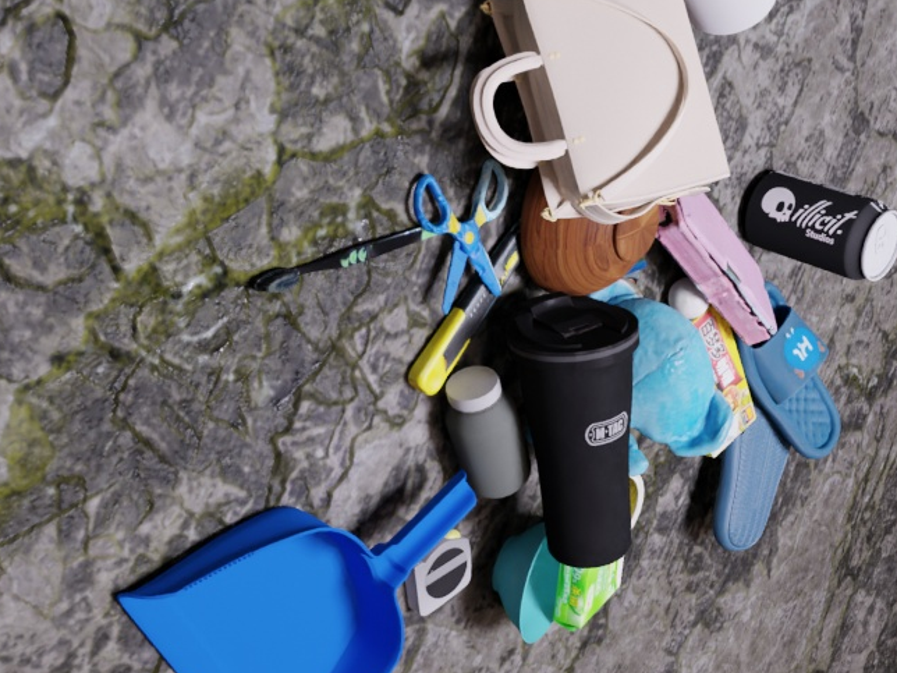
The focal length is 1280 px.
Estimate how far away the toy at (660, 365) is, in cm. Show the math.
Edges: (608, 287), (646, 470)
Actual size across the view: about 16.7 cm
Size in pixels = sqrt((646 - 608)^2 + (470 - 287)^2) = 187 px
Distance = focal length * actual size / size in pixels = 1280 * 16.7 / 187 = 114.3 cm
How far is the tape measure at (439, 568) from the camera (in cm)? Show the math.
Edges: (470, 542), (408, 604)
Actual size across the view: about 7.5 cm
Size in pixels = sqrt((470 - 408)^2 + (604 - 542)^2) = 88 px
Distance = focal length * actual size / size in pixels = 1280 * 7.5 / 88 = 109.1 cm
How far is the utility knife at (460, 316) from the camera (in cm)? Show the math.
Edges: (516, 234), (415, 389)
Actual size across the view: about 14.8 cm
Size in pixels = sqrt((516 - 415)^2 + (389 - 234)^2) = 185 px
Distance = focal length * actual size / size in pixels = 1280 * 14.8 / 185 = 102.4 cm
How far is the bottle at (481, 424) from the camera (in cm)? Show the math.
Edges: (465, 367), (508, 496)
Actual size across the view: about 11.2 cm
Size in pixels = sqrt((508 - 465)^2 + (496 - 367)^2) = 136 px
Distance = focal length * actual size / size in pixels = 1280 * 11.2 / 136 = 105.4 cm
